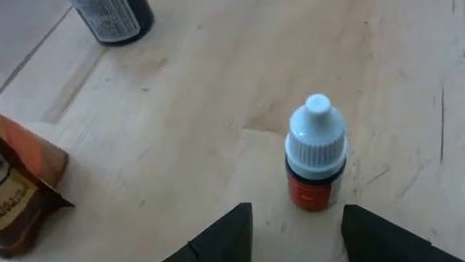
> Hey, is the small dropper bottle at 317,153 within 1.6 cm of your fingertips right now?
no
